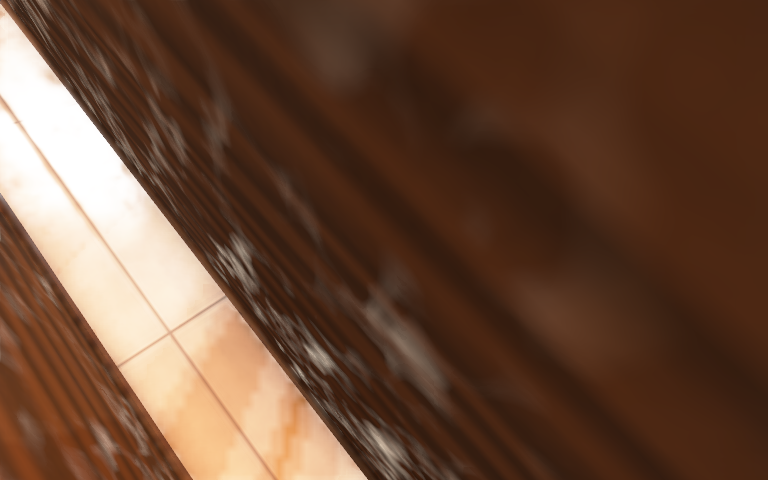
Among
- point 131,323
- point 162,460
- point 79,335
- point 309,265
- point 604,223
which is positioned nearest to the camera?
point 604,223

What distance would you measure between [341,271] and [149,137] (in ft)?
1.045

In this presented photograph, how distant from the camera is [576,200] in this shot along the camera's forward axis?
77 millimetres

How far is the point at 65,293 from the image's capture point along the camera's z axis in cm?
52.1

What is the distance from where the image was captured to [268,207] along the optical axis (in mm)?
227

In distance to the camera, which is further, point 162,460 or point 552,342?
point 162,460

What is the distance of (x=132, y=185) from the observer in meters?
0.616

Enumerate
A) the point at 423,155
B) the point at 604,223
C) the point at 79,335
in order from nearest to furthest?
the point at 604,223 < the point at 423,155 < the point at 79,335

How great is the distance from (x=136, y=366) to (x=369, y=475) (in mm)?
351

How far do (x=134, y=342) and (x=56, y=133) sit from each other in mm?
393

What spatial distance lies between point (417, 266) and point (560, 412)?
6.7 centimetres

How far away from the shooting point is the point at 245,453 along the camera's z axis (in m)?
0.492

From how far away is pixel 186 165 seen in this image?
33.1 centimetres

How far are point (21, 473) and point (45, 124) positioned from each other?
2.107ft

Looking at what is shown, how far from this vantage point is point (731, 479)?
0.284 ft

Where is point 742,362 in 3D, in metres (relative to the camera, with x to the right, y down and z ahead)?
(0.068, 0.023, 0.070)

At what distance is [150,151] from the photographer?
430 mm

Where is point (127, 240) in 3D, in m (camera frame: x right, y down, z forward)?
(-0.396, 0.001, 0.575)

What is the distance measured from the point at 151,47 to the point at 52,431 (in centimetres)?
27.4

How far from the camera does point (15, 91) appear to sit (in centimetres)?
63.8

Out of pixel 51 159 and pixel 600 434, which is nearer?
pixel 600 434

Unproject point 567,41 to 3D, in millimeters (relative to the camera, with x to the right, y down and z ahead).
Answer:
(31, -34, 63)
